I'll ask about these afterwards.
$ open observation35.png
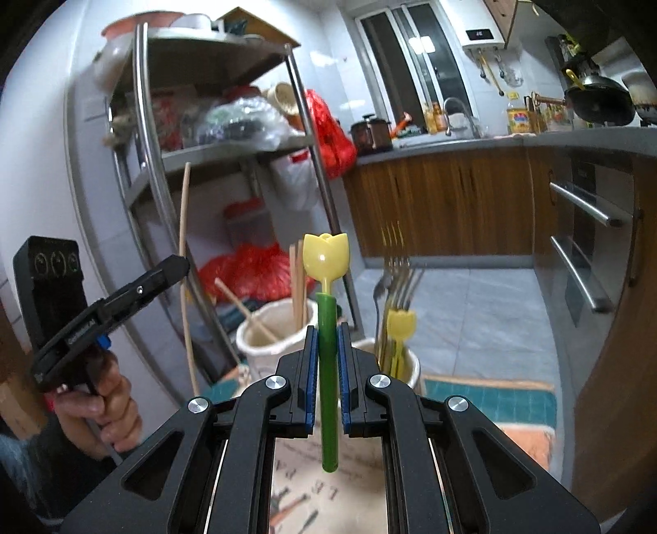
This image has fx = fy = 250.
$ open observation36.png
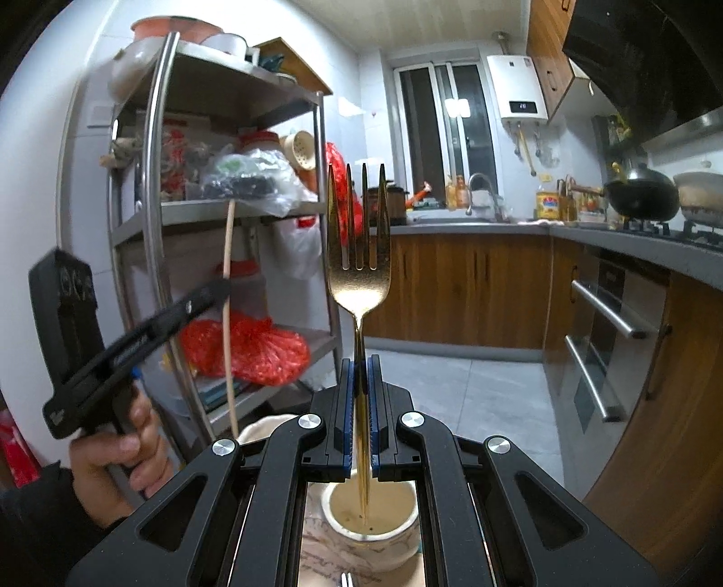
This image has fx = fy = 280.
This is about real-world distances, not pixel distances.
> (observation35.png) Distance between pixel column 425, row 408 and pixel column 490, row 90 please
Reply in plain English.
Best guess: 83.2in.
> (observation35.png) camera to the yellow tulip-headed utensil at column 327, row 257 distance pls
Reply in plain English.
4.8in from the camera.
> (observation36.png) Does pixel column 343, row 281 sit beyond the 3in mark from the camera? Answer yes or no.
Yes.
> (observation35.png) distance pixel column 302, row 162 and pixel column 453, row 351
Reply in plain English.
I'd say 38.4in.
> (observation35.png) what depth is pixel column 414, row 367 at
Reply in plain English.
6.9in from the camera.
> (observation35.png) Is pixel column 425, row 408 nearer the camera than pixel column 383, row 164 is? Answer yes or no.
Yes.
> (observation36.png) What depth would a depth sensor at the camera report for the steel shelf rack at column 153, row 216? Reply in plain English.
That's 13.9in.
